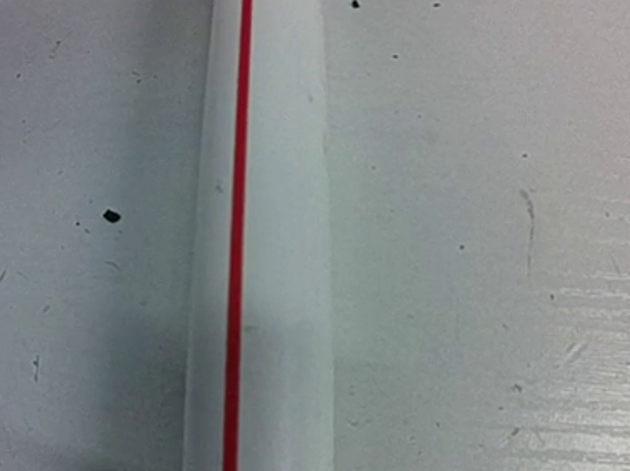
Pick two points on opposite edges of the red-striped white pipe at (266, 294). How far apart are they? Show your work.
Real span ≈ 2.4 cm
Edges: (193, 292), (328, 297)
Span in the image = √((328 − 193)² + (297 − 292)²) = 135 px
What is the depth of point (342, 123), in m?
0.122
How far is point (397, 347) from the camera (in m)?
0.104
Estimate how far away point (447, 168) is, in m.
0.111
